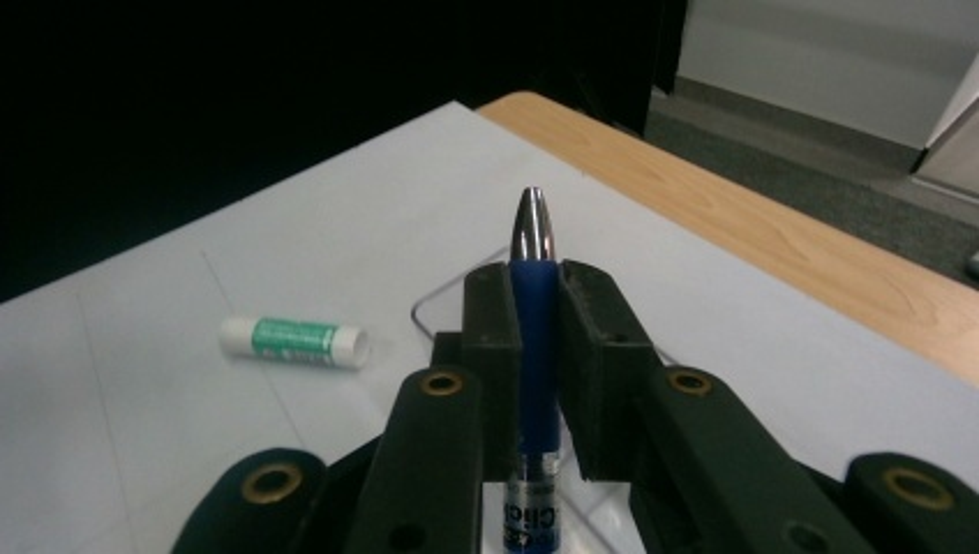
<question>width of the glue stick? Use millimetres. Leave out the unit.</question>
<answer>25</answer>
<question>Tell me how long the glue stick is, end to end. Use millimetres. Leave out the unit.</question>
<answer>98</answer>
